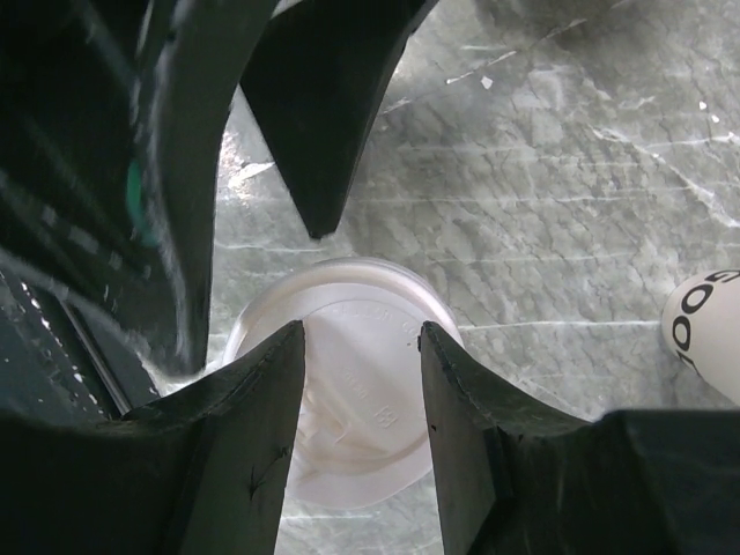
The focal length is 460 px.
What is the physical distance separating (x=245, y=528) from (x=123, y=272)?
0.188 ft

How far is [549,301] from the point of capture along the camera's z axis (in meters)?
0.271

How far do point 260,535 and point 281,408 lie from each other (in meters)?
0.028

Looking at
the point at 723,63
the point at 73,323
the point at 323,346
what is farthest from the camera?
the point at 73,323

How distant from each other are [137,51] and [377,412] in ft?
0.412

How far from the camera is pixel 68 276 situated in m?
0.101

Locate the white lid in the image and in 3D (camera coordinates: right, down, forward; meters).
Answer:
(359, 451), at (-0.007, 0.060, 0.155)

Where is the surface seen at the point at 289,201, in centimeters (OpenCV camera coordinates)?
(-5.1, -4.2, 26.1)

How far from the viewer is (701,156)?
25.6 centimetres

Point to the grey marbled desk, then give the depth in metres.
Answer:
(579, 174), 0.258 metres

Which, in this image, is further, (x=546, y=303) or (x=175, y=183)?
(x=546, y=303)

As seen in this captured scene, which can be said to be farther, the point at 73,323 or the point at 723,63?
the point at 73,323

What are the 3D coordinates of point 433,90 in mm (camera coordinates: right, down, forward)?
(30, -101, 250)

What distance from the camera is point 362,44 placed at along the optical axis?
14.2 cm

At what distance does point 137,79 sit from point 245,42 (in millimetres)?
17

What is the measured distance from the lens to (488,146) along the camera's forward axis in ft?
0.837

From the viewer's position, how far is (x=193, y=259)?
0.288 feet

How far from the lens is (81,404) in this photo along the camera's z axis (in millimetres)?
283

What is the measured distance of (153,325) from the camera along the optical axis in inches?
4.11
